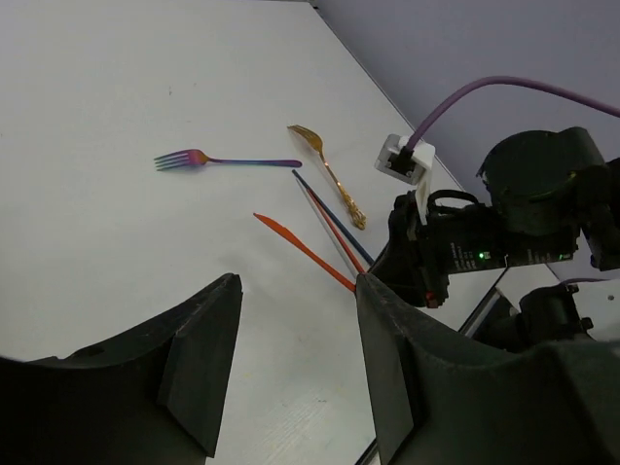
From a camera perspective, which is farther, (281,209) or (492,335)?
(492,335)

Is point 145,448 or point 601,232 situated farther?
point 601,232

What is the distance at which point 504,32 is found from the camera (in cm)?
67.2

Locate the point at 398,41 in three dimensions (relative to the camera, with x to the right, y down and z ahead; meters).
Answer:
(0.187, -0.404, 0.803)

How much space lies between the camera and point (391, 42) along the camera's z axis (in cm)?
81.3

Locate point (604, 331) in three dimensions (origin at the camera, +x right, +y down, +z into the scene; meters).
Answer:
(0.339, 0.114, 0.429)

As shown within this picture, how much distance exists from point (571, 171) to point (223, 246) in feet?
1.110

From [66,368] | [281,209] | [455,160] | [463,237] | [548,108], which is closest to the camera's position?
[66,368]

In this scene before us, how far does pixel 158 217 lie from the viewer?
419 millimetres

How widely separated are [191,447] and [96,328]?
11.68 inches

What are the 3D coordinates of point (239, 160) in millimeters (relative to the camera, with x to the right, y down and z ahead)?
(-94, -98, 516)

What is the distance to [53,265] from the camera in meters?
0.345

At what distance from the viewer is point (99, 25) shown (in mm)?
515

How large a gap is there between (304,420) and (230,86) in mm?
473

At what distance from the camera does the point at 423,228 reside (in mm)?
323

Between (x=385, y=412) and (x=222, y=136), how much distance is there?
483mm

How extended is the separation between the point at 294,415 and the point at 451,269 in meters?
0.215

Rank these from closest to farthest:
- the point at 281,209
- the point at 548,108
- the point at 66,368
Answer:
the point at 66,368, the point at 281,209, the point at 548,108

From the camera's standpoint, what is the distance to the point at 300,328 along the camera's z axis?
1.435 ft

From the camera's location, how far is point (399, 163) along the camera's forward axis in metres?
0.314

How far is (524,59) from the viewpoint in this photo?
66.8 centimetres

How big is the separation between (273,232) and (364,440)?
26.2 cm

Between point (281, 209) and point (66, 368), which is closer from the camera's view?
point (66, 368)
